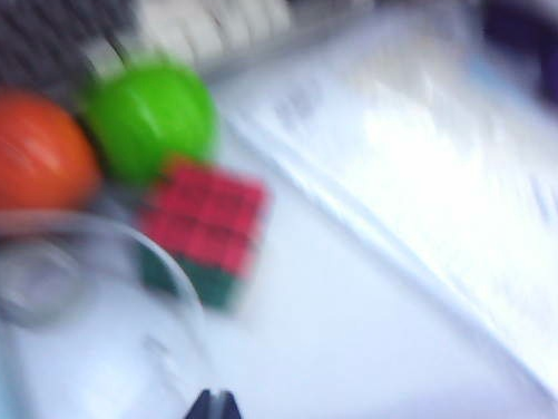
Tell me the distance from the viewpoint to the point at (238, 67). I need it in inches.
Somewhere near 14.8 inches.
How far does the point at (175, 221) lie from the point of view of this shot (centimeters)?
24.4 centimeters from the camera.
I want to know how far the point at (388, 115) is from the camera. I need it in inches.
Close to 14.8 inches.
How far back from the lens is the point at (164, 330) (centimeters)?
The depth is 27.4 centimeters.
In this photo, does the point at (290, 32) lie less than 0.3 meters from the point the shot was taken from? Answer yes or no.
no
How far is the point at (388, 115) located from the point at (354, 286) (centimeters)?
That's roughly 14.0 centimeters.
